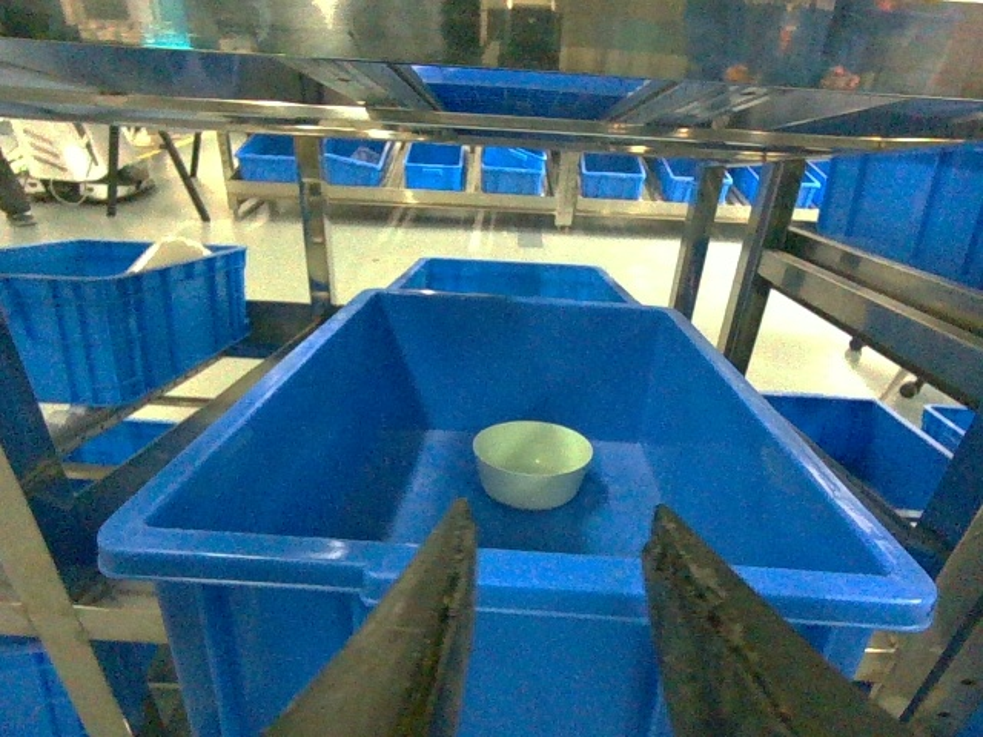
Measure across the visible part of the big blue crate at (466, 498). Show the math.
Physical size ≈ 34.6 cm
Endpoints: (132, 498), (856, 498)
Apparent size = 856 - 132 = 724 px
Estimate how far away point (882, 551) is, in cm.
27.3
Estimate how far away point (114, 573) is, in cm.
24.7
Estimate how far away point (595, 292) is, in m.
1.02
